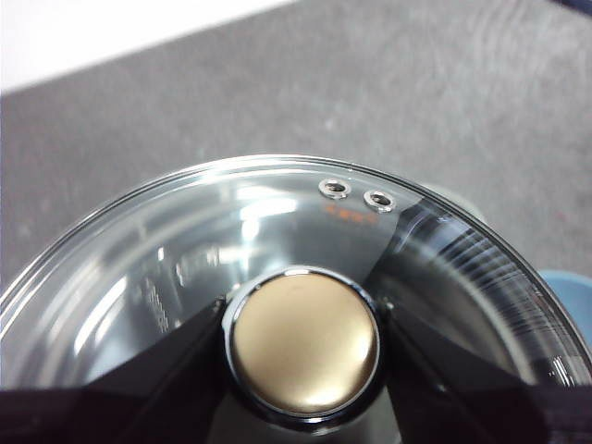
will need to grip the gold-topped knob, how wide is it
Answer in centimetres. Format: JSON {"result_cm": 3.5}
